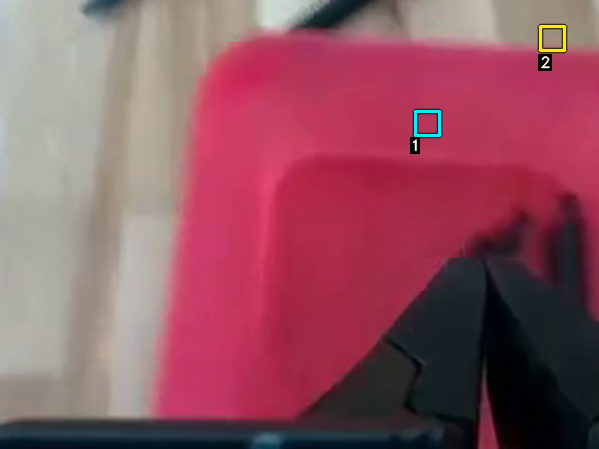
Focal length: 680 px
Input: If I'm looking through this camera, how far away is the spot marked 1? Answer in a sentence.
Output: In this image, the depth of the spot marked 1 is roughly 9.0 inches.
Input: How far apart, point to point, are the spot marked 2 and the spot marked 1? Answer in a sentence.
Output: Measured in 3D, the distance from the spot marked 2 to the spot marked 1 is 2.9 inches.
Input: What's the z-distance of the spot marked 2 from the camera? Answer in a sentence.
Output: The estimated depth of the spot marked 2 from the camera is 10.0 inches.
